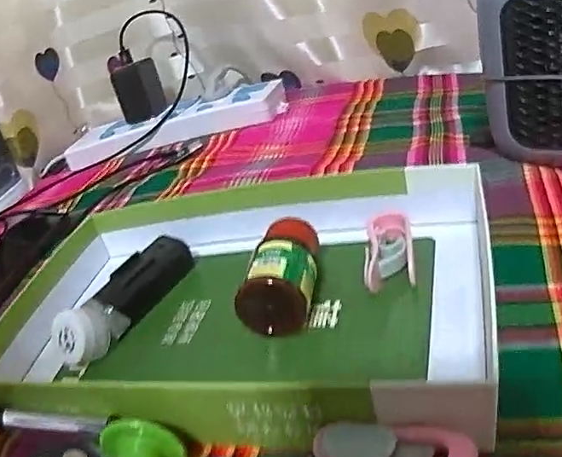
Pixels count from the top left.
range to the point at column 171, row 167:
48cm
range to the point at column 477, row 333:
20cm
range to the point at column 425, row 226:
27cm
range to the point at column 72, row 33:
62cm
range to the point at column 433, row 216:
27cm
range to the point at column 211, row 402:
17cm
